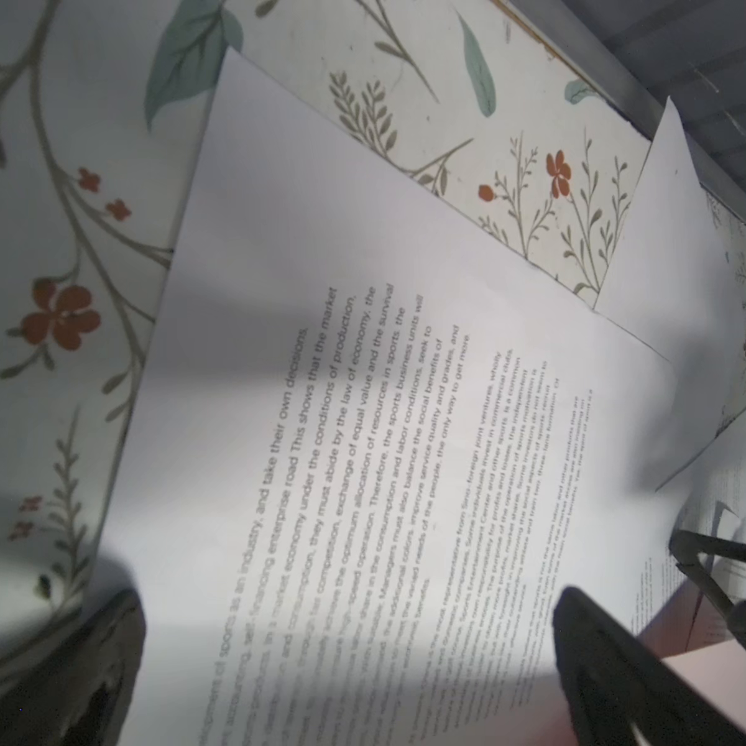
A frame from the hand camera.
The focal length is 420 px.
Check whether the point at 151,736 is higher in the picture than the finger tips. no
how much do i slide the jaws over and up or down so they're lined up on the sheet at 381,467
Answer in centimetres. 1.2 cm to the right / 0.2 cm up
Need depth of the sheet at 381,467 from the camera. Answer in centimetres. ~13.4 cm
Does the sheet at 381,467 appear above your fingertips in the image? yes
